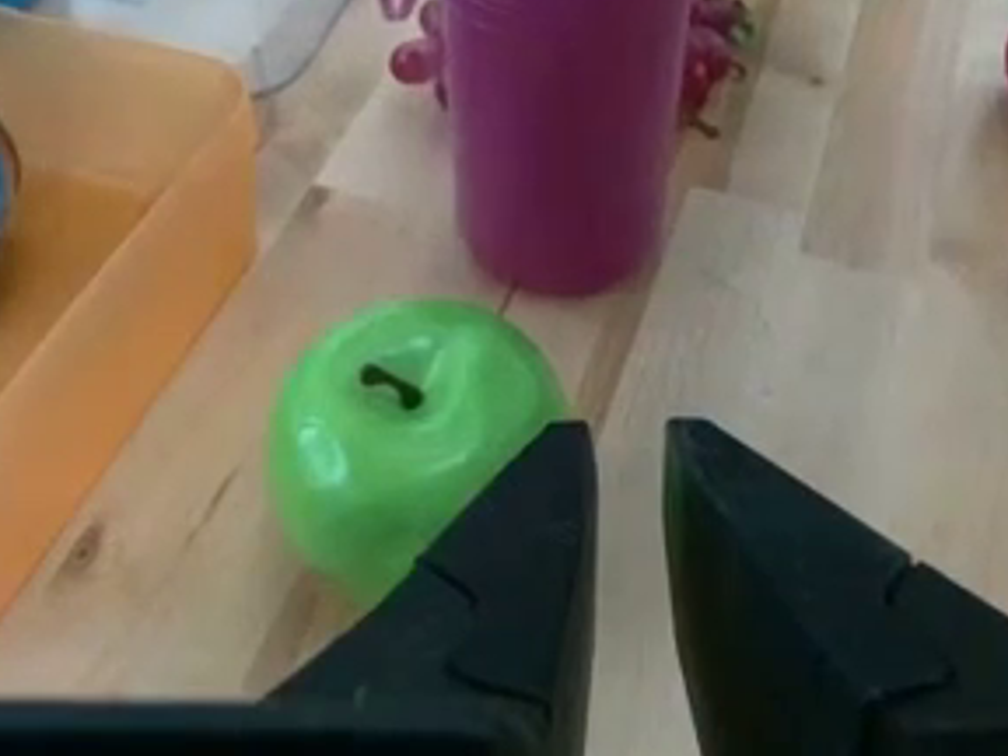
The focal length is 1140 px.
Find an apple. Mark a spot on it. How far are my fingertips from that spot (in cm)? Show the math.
Where the fingertips would meet: at (636, 460), depth: about 11.0 cm
Apple: at (400, 435), depth: about 26.7 cm
Forward = object depth - fingertip depth = 26.7 - 11.0 = 15.7 cm
Right of the fingertips: about -4.1 cm
Down from the fingertips: about 2.2 cm
Total distance = sqrt(forward^2 + right^2 + down^2) = sqrt(15.7^2 + (-4.1)^2 + 2.2^2) = 16.4 cm
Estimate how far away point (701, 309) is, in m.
0.381
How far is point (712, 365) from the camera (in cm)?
36.5
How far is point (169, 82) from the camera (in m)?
0.371
